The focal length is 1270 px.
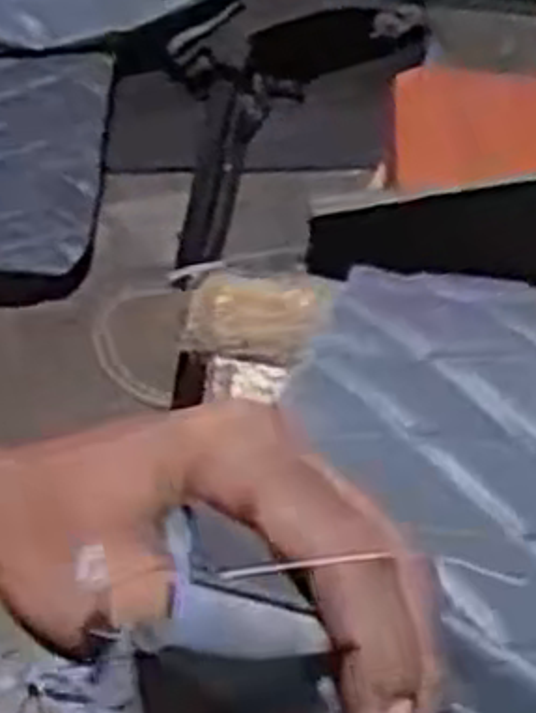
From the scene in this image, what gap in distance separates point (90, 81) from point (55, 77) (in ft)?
0.14

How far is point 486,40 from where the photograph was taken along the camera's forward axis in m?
1.84

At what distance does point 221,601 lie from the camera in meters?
0.27

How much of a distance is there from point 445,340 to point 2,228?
3.106 ft

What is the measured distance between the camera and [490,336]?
0.55m

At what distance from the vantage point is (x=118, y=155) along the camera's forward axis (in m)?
1.51

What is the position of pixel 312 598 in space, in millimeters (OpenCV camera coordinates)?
(10, 54, 281)

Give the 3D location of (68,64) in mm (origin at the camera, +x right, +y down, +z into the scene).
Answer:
(-237, -346, 1522)

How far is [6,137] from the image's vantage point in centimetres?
148.8

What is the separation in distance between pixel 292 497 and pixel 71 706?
936 mm

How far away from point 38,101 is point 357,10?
42.1cm

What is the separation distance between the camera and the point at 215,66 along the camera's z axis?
1.55 metres

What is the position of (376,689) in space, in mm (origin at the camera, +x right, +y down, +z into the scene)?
(23, 71, 269)

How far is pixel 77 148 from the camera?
149.0 centimetres

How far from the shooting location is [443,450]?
1.614ft

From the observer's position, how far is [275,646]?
27.5cm
